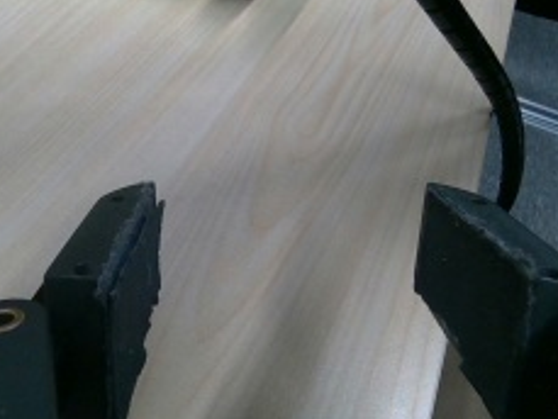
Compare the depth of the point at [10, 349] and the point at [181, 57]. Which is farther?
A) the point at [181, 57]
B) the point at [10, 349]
A
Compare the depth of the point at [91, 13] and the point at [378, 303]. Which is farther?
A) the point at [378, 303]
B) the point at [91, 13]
B
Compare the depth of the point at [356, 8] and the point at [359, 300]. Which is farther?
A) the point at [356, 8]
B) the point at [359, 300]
A
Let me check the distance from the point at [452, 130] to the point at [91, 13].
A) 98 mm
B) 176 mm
B
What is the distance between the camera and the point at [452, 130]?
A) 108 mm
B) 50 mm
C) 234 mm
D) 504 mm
C
